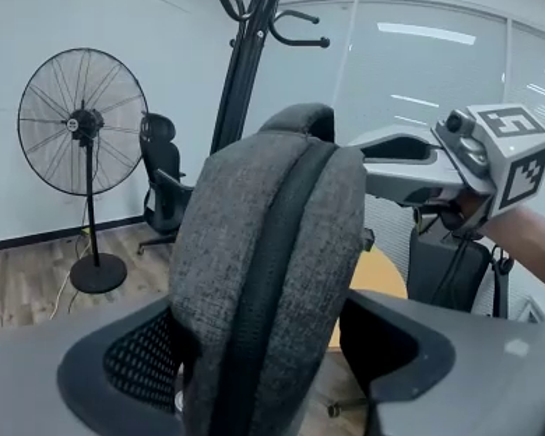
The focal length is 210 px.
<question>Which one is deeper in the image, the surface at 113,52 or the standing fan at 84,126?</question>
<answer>The surface at 113,52.</answer>
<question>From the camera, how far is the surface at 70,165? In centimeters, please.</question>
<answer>82.6 centimeters.</answer>
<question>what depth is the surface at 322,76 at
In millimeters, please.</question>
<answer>1324 millimeters.</answer>
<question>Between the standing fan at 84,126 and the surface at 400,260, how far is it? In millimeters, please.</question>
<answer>2081 millimeters.</answer>
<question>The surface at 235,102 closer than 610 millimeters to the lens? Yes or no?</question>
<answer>Yes.</answer>
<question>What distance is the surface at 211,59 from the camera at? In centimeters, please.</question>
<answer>165.8 centimeters.</answer>
